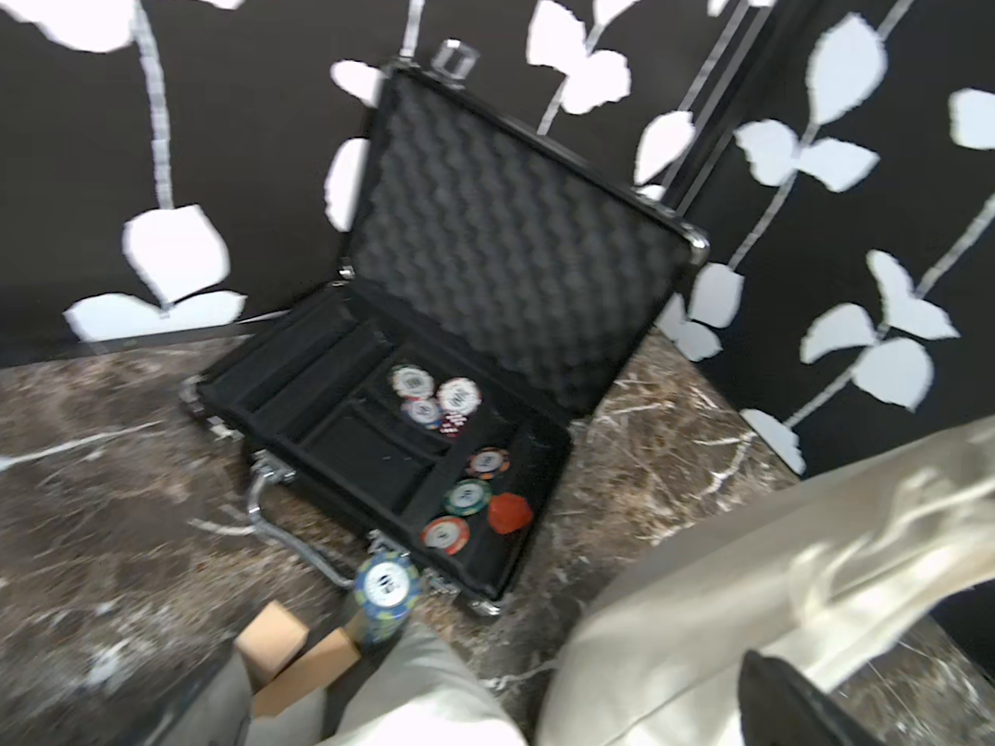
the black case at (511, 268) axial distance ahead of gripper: 419 millimetres
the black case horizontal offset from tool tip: Right 20 millimetres
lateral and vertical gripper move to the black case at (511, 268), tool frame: Right 20 millimetres, down 41 millimetres
